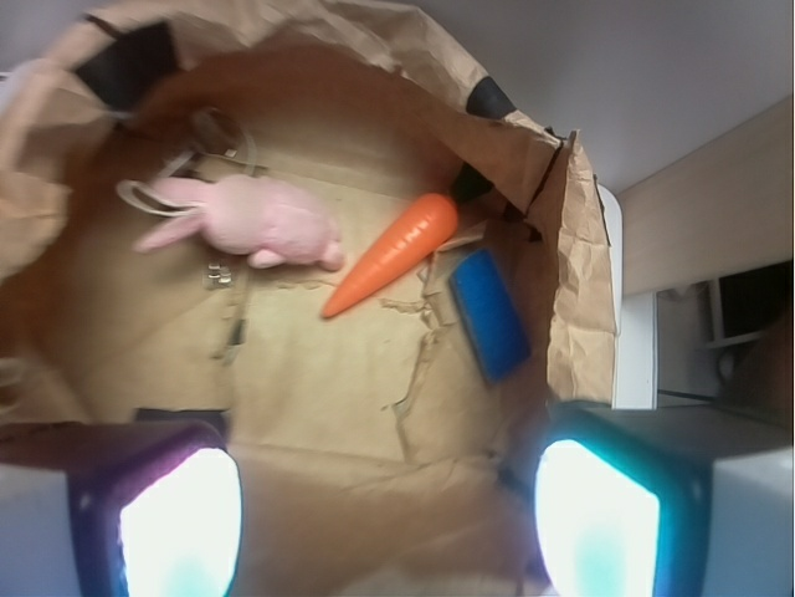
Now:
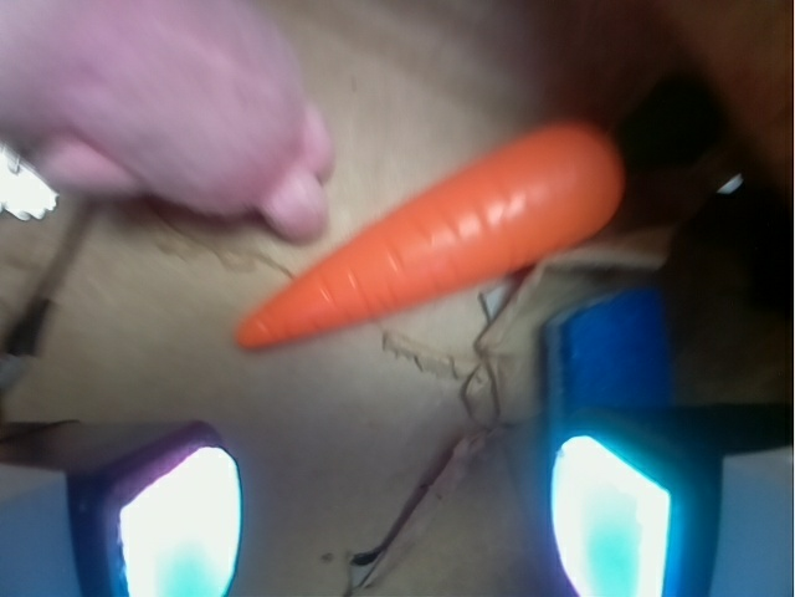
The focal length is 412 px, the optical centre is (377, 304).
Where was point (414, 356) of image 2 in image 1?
[396, 307]
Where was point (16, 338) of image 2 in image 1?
[234, 338]
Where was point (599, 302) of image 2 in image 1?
[466, 260]
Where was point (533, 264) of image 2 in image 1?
[432, 252]
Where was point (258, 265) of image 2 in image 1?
[320, 284]
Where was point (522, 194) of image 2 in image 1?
[417, 227]
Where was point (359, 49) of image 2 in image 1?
[337, 184]
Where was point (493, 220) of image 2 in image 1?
[409, 240]
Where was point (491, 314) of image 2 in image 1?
[424, 280]
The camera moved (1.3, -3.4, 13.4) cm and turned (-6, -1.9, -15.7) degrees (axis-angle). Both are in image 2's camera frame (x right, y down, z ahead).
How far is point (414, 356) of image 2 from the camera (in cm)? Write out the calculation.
Same point in image 1: (396, 307)
Lens distortion: small
Without the rotation = (396, 307) rotated by (6, 1.9, 15.7) degrees = (414, 271)
Parallax in y = 271 - 356 = -85 px
Pixels from centre = 271 - 304 = -33 px
Depth = (focal length * move down - pixels from centre * move ahead) / parallax = (412 * (-3.4) - (-33) * 13.4) / (-85) = (-1400.8 - (-442.2)) / (-85) = -958.6 / (-85) = 11.3 cm
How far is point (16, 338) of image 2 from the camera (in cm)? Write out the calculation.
Same point in image 1: (234, 338)
Lens distortion: too large to triangulate
Depth ≈ 8.6 cm
